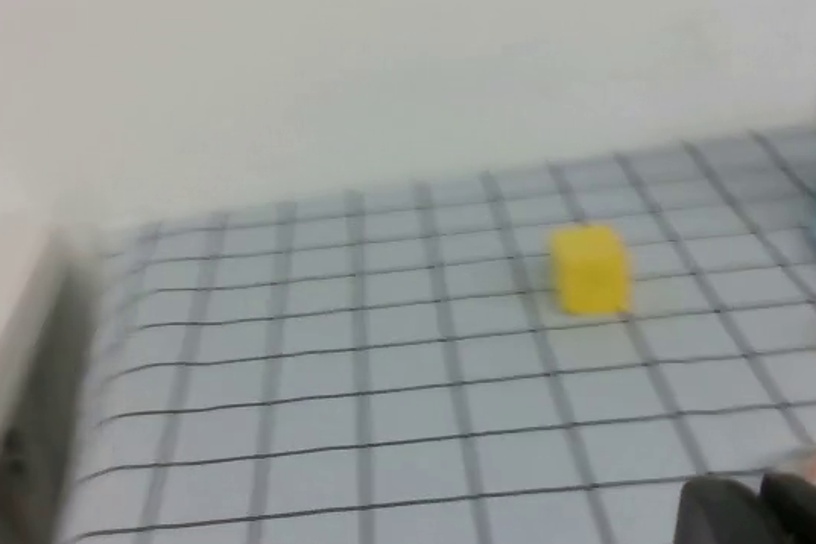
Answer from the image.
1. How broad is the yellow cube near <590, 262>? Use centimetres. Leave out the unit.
4.0
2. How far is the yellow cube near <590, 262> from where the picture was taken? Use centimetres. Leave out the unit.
50.0
